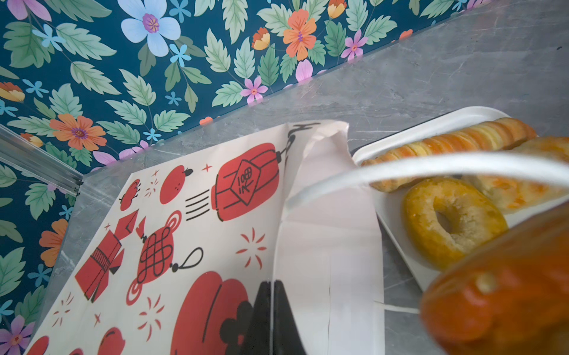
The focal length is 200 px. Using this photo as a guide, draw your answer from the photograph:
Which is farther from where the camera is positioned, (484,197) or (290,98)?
(290,98)

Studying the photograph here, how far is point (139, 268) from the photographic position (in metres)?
0.18

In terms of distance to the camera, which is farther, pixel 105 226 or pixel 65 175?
pixel 65 175

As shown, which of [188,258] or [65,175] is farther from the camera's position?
[65,175]

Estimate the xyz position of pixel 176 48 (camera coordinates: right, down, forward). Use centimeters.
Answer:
(-17.6, -22.5, 36.0)

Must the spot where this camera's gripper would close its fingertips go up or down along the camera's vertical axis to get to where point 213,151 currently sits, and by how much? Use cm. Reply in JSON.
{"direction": "up", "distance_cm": 8.0}

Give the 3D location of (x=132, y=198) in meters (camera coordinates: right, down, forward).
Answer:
(-0.191, 0.023, 0.270)

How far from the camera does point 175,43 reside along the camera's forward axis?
35.5cm

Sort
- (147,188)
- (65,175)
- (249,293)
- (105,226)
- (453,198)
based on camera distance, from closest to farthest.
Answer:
(249,293)
(453,198)
(147,188)
(105,226)
(65,175)

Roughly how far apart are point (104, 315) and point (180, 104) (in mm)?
371

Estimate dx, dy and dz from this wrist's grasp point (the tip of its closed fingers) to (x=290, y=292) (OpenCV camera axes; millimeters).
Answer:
(15, 38, 74)

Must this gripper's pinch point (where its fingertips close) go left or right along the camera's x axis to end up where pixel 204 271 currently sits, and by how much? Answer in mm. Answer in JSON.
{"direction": "left", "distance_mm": 50}

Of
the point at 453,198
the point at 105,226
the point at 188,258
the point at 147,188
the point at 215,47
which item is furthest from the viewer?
the point at 215,47

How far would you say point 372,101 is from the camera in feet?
1.18

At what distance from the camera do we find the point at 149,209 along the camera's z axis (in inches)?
8.93

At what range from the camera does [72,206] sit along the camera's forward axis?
18.63 inches

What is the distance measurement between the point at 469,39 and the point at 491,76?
0.364 ft

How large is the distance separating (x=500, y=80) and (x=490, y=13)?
21.0 centimetres

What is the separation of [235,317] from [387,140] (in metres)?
0.30

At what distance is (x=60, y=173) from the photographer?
17.63 inches

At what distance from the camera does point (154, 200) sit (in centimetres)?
23.0

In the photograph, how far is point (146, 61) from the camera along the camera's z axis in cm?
36.0

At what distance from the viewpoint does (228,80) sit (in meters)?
0.42

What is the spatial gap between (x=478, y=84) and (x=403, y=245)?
0.30m

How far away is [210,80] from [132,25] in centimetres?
14.1

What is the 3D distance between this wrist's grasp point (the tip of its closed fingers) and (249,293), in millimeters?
31

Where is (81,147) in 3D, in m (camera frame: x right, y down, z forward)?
(-0.422, -0.068, 0.435)
